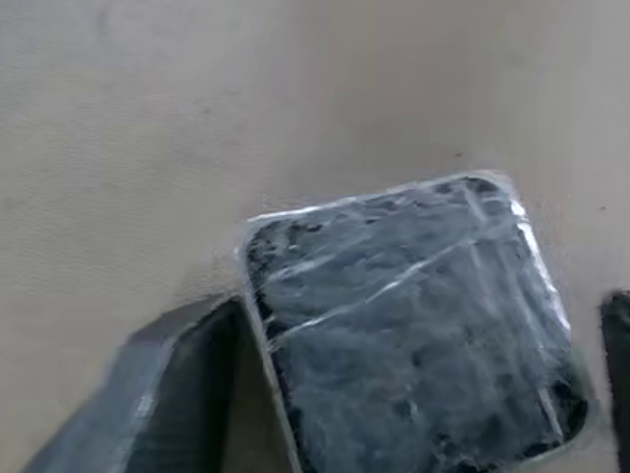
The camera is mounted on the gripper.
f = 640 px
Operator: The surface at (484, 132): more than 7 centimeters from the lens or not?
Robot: Yes
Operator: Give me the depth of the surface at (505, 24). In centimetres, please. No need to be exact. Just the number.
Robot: 14
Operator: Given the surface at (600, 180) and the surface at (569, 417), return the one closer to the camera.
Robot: surface at (569, 417)
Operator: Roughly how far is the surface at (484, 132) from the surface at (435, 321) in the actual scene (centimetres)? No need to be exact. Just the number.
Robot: 5
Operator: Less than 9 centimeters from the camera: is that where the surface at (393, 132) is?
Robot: No
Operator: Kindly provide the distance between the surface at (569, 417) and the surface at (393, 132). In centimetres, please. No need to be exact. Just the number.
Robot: 6
